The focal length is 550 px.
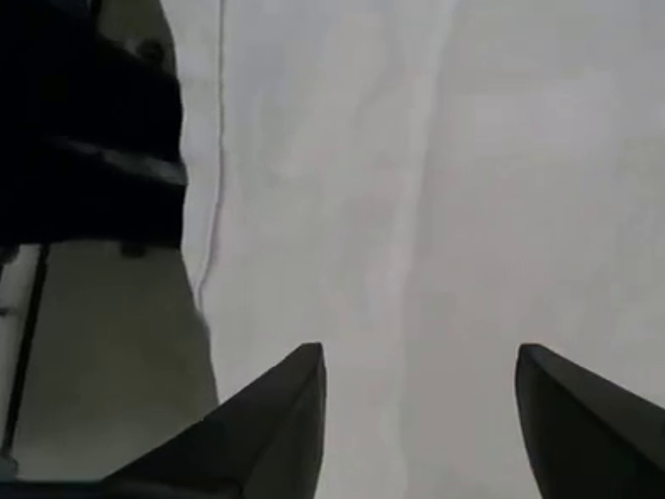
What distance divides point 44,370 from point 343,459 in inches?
79.77

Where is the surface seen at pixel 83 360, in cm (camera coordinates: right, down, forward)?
(-81.2, 36.6, 184.1)

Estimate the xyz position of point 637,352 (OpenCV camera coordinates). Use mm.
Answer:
(107, 36, 184)

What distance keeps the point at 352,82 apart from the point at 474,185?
85 mm

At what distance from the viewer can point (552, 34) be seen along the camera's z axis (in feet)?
0.71

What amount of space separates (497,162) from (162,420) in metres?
1.55

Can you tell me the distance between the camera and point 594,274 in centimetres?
19.6

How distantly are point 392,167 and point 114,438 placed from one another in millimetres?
1710

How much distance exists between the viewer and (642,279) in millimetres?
187

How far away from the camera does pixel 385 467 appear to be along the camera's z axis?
0.777 ft

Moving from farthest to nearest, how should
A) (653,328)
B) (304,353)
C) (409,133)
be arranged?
(409,133)
(653,328)
(304,353)

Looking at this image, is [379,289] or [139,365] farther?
[139,365]

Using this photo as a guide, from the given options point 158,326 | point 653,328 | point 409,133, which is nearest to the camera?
point 653,328

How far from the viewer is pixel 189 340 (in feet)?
5.06

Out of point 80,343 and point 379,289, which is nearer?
point 379,289

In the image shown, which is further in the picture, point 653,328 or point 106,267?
point 106,267

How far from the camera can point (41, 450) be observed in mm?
1924

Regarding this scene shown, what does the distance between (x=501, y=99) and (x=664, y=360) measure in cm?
11.9

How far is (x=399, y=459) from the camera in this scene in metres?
0.23

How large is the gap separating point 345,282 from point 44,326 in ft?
6.70

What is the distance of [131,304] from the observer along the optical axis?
1720 millimetres

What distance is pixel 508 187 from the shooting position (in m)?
0.22

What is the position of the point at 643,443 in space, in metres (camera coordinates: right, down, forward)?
(0.037, 0.023, 0.062)
